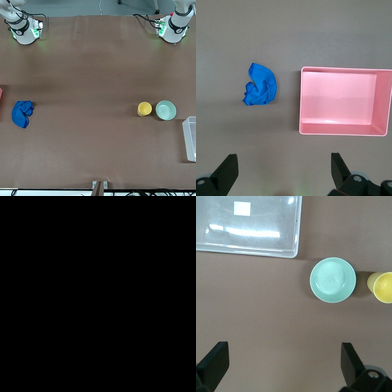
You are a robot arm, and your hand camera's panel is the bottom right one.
The bowl at (x=332, y=279) left of the gripper?
A: Yes B: No
Answer: B
How far must you still advance to be level with the cup at (x=389, y=287)?
A: 348 mm B: 121 mm C: 205 mm D: 71 mm
Answer: A
how to center the jaws on the cup at (x=389, y=287)? left or right, up or down, how much
A: 257 mm right, then 16 mm up B: 257 mm left, then 16 mm up
Answer: A
lateral/vertical alignment correction for the tub at (x=260, y=211)
A: 89 mm right, then 222 mm up B: 89 mm right, then 222 mm down C: 89 mm left, then 222 mm up D: 89 mm left, then 222 mm down
Answer: C
how far ahead of the gripper tips is the tub at (x=260, y=211) along its axis
A: 762 mm B: 1549 mm C: 375 mm
Answer: C
how far forward along the gripper's axis is the bowl at (x=332, y=279) relative to the finger tips
A: 830 mm B: 383 mm
Answer: B
